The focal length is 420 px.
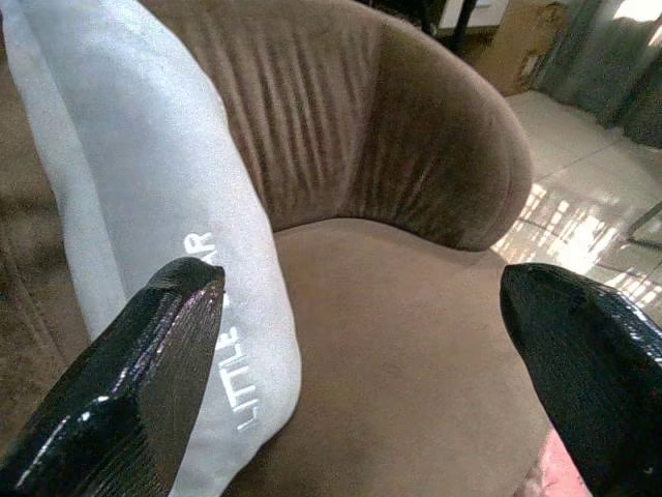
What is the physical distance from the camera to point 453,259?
2.364 feet

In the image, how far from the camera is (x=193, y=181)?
31.8 centimetres

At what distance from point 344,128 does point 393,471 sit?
48.6 cm

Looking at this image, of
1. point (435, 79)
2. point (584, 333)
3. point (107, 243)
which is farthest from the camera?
point (435, 79)

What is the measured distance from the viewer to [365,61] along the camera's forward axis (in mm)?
658

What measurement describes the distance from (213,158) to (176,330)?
0.287 metres

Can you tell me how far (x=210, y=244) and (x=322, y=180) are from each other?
0.394m

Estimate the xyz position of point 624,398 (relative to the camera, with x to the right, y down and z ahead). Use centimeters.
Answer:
(4.5, 2.3, 6.5)

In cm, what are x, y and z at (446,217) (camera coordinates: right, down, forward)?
(19.6, -4.7, 72.3)

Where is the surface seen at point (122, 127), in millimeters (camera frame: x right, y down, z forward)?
(-153, -86, 305)

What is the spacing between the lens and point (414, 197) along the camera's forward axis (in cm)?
72.7

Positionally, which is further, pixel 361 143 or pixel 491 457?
pixel 361 143

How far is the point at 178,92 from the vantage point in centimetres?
33.3

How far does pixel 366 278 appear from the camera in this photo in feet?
2.082

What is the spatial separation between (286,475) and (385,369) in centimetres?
16.7

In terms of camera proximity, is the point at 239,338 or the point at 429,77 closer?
the point at 239,338

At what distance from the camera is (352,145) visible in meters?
0.690

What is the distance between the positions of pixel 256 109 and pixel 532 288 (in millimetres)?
558

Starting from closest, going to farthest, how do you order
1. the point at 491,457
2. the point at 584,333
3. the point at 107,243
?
the point at 584,333
the point at 107,243
the point at 491,457

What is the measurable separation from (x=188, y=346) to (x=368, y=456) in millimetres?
412

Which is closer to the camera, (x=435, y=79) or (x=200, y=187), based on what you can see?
(x=200, y=187)

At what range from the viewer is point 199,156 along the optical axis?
327 millimetres

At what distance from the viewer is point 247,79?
579mm
